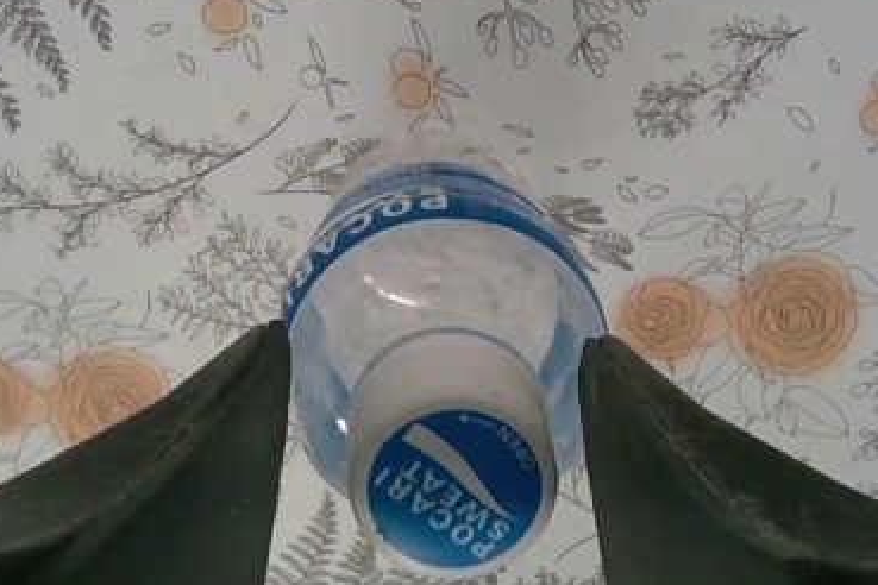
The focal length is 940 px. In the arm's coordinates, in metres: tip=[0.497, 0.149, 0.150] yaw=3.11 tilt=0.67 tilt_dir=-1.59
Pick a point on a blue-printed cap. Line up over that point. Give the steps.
Blue-printed cap: pixel (462, 481)
Spot straight below the gripper: (433, 349)
Offset right in the image ≈ 0.004 m
Offset up in the image ≈ -0.012 m
Image right, in the arm's axes = (cos(yaw), sin(yaw)) = (cos(3.11), sin(3.11)) = (-1.000, 0.032)
Image up, in the arm's axes = (-sin(yaw), cos(yaw)) = (-0.032, -1.000)
Move = offset right × image right + offset up × image up = 0.004 × (-1.000, 0.032) + (-0.012) × (-0.032, -1.000) = (-0.004, 0.012) m
Goal = tip + move = (0.497, 0.149) + (-0.004, 0.012) = (0.493, 0.161) m
Distance to move = √((-0.004)² + 0.012²) = 0.013 m
Already lined up (within 0.02 m)? 0.013 < 0.02, so yes
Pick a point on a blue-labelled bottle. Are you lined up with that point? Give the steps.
Blue-labelled bottle: pixel (443, 284)
Spot straight below the gripper: (433, 349)
Offset right in the image ≈ 0.002 m
Offset up in the image ≈ 0.008 m
Image right, in the arm's axes = (cos(yaw), sin(yaw)) = (cos(3.11), sin(3.11)) = (-1.000, 0.032)
Image up, in the arm's axes = (-sin(yaw), cos(yaw)) = (-0.032, -1.000)
Move = offset right × image right + offset up × image up = 0.002 × (-1.000, 0.032) + 0.008 × (-0.032, -1.000) = (-0.002, -0.008) m
Goal = tip + move = (0.497, 0.149) + (-0.002, -0.008) = (0.495, 0.141) m
Distance to move = √((-0.002)² + (-0.008)²) = 0.008 m
Lined up (within 0.02 m)? 0.008 < 0.02, so yes
